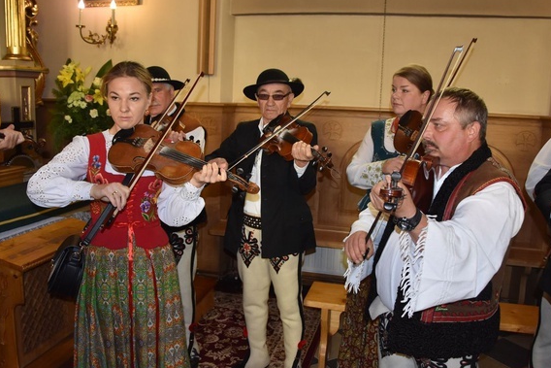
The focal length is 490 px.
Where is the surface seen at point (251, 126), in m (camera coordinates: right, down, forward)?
(-0.13, -0.31, 2.64)

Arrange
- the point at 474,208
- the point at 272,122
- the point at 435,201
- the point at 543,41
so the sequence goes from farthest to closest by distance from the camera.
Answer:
the point at 543,41 → the point at 272,122 → the point at 435,201 → the point at 474,208

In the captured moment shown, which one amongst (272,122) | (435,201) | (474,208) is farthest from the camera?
(272,122)

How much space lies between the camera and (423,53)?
3.96m

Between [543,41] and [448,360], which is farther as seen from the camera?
[543,41]

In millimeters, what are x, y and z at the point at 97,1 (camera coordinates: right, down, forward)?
(-1558, -1596, 4235)

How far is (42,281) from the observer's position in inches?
102

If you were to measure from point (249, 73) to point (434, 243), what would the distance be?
10.7ft

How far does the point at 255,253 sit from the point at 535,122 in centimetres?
250

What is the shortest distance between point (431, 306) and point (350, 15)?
10.5ft

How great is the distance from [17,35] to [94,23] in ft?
2.19

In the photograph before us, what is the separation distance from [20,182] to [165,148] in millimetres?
2570

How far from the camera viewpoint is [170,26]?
160 inches

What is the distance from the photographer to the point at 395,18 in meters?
3.97

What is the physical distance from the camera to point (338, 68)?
13.5 ft

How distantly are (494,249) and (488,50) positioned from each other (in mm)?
2984

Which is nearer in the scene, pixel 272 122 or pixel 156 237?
pixel 156 237

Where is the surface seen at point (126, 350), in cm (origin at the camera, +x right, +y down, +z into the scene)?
(-54, 60, 179)

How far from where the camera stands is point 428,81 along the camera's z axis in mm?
2365

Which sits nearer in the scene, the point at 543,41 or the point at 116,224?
the point at 116,224

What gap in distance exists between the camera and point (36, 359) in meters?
2.56

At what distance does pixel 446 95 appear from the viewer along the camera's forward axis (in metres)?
1.55

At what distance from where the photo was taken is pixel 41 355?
2.61 meters
